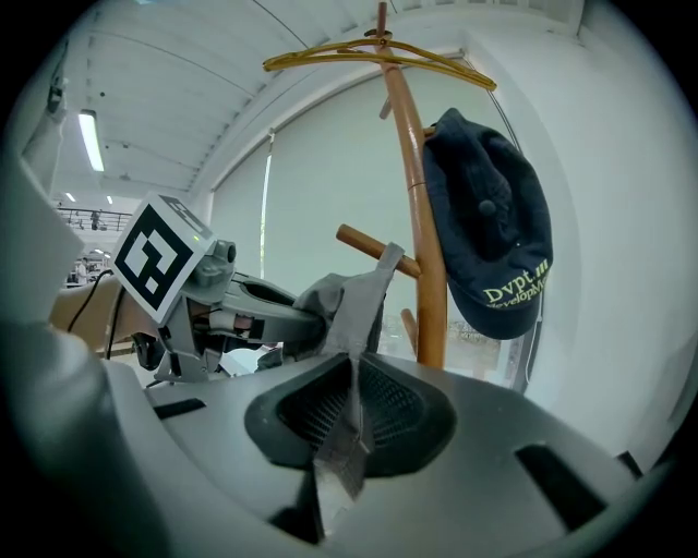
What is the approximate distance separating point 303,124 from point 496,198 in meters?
1.653

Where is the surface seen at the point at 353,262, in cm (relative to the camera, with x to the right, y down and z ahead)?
(0.9, -6.6, 85.7)

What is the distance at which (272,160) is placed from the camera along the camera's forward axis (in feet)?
4.241

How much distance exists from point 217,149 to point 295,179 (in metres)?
1.759

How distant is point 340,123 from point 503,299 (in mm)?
1342

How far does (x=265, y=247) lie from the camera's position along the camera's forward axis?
1281mm

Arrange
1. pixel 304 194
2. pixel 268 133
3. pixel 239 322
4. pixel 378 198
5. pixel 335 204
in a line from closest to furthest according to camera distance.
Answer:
pixel 239 322 < pixel 378 198 < pixel 335 204 < pixel 304 194 < pixel 268 133

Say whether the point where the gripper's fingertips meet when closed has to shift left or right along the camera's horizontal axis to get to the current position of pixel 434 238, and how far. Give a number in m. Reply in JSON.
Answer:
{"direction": "right", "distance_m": 0.087}

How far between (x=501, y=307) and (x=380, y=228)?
2.289 feet

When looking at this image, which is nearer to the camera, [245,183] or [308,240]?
[308,240]

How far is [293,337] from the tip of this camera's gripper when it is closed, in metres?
0.067

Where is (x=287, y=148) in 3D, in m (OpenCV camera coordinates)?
(-0.567, -1.103, 1.182)

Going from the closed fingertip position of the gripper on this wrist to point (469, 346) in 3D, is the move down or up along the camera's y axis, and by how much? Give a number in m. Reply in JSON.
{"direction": "down", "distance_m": 0.401}

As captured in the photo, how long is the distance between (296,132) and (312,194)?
0.762m

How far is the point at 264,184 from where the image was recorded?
52.34 inches

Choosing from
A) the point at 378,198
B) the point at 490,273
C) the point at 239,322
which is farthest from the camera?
the point at 378,198

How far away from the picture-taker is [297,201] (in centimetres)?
108.6

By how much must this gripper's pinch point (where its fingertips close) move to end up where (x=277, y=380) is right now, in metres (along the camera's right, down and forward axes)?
(-0.028, -0.003, -0.040)

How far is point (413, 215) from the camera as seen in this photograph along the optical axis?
0.538 feet

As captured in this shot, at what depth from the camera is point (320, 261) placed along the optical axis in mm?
977

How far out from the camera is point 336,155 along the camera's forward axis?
0.918 metres

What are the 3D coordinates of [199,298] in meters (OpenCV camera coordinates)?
(-0.117, 0.018, 0.098)

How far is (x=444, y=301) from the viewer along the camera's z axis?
0.153 meters

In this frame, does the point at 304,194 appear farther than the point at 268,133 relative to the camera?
No

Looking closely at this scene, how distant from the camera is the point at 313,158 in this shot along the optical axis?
1.018 m

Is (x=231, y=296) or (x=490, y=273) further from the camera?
(x=490, y=273)

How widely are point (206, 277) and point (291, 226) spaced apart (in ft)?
3.630
